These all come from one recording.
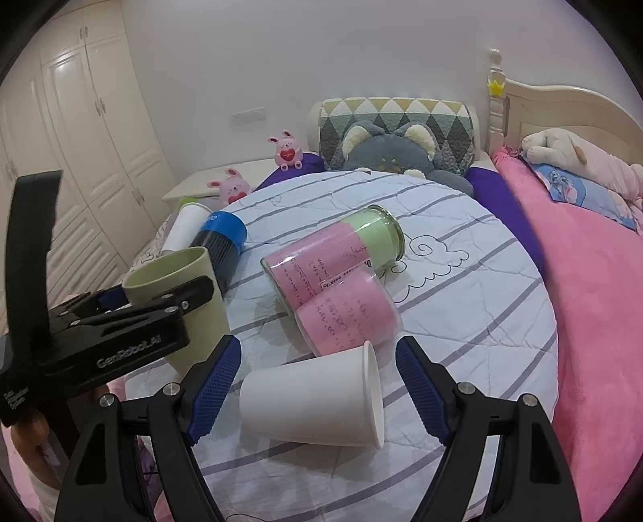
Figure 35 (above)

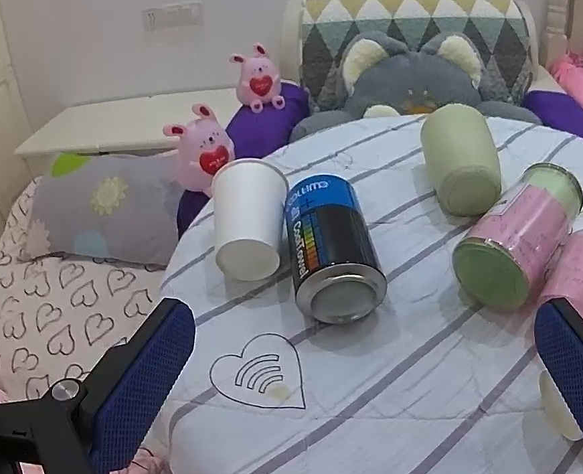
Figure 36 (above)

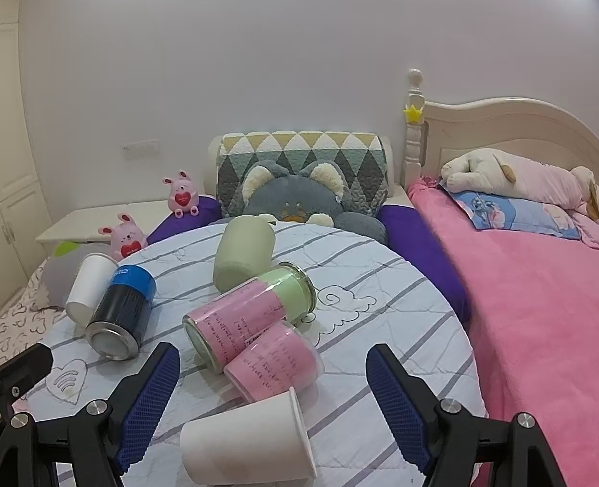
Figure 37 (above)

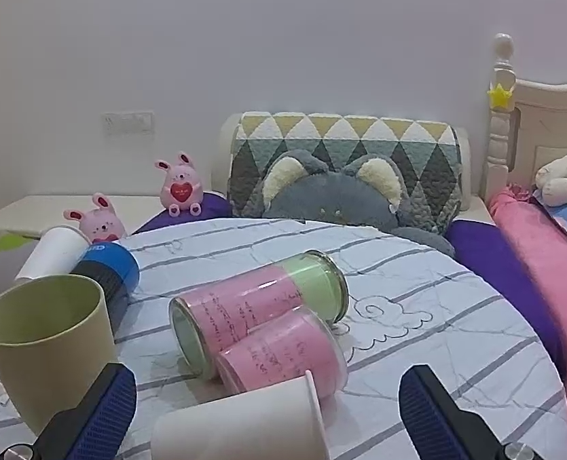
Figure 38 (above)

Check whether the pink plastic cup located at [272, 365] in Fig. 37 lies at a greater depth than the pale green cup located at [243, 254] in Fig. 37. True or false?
False.
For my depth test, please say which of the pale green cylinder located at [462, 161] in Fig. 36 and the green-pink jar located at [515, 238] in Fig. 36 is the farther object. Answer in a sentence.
Between the pale green cylinder located at [462, 161] in Fig. 36 and the green-pink jar located at [515, 238] in Fig. 36, the one lying at greater depth is the pale green cylinder.
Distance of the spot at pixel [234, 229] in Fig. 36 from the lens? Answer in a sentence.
The estimated depth of the spot at pixel [234, 229] in Fig. 36 from the camera is 321 mm.
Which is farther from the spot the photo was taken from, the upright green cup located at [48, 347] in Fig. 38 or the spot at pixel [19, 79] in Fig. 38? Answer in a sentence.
Checking the upright green cup located at [48, 347] in Fig. 38 against the spot at pixel [19, 79] in Fig. 38, the farther from the camera turns out to be the spot at pixel [19, 79] in Fig. 38.
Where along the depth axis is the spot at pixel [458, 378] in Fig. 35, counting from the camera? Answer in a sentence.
The z-distance from the camera to the spot at pixel [458, 378] in Fig. 35 is 164 mm.
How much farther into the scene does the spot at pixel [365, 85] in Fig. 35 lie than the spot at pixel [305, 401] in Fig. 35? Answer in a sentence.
The camera's distance to the spot at pixel [365, 85] in Fig. 35 is greater than its distance to the spot at pixel [305, 401] in Fig. 35 by 759 mm.
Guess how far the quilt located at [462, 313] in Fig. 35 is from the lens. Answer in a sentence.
The distance between the lens and the quilt located at [462, 313] in Fig. 35 is 206 mm.
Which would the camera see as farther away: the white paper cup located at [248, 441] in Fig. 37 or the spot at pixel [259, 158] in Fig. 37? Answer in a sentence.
When the white paper cup located at [248, 441] in Fig. 37 and the spot at pixel [259, 158] in Fig. 37 are compared by camera distance, the farther is the spot at pixel [259, 158] in Fig. 37.
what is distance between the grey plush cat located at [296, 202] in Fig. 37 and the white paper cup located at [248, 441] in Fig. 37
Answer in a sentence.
The white paper cup located at [248, 441] in Fig. 37 lies at a distance from the grey plush cat located at [296, 202] in Fig. 37 of about 873 mm.
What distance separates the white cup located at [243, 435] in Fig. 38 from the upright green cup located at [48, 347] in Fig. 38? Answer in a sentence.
Between the white cup located at [243, 435] in Fig. 38 and the upright green cup located at [48, 347] in Fig. 38, the distance is 103 mm.
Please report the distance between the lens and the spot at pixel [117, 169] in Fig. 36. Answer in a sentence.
The camera is separated from the spot at pixel [117, 169] in Fig. 36 by 1091 mm.
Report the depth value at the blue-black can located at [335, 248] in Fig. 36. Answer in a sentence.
The blue-black can located at [335, 248] in Fig. 36 appears at a camera distance of 280 mm.
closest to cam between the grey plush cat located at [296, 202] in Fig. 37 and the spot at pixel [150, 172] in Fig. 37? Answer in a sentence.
Weighing the grey plush cat located at [296, 202] in Fig. 37 against the spot at pixel [150, 172] in Fig. 37 for camera distance, the nearer is the grey plush cat located at [296, 202] in Fig. 37.
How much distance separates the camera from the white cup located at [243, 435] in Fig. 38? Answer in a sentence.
The depth of the white cup located at [243, 435] in Fig. 38 is 177 mm.
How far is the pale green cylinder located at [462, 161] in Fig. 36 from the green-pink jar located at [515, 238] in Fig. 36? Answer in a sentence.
The distance of the pale green cylinder located at [462, 161] in Fig. 36 from the green-pink jar located at [515, 238] in Fig. 36 is about 115 mm.
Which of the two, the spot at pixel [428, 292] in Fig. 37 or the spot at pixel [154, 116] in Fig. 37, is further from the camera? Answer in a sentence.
Given the spot at pixel [428, 292] in Fig. 37 and the spot at pixel [154, 116] in Fig. 37, the farther one from the lens is the spot at pixel [154, 116] in Fig. 37.
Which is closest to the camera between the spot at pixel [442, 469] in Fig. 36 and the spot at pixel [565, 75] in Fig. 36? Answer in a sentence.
In the depth comparison of the spot at pixel [442, 469] in Fig. 36 and the spot at pixel [565, 75] in Fig. 36, the closer one is the spot at pixel [442, 469] in Fig. 36.
